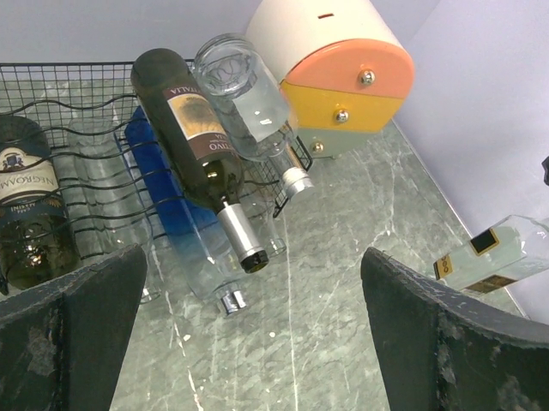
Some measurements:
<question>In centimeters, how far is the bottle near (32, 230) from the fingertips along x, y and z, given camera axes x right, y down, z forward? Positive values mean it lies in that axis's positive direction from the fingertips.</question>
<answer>(-23.7, 0.6, 23.1)</answer>
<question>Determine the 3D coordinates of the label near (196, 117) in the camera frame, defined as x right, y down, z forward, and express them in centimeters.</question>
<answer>(-7.7, -9.9, 40.5)</answer>
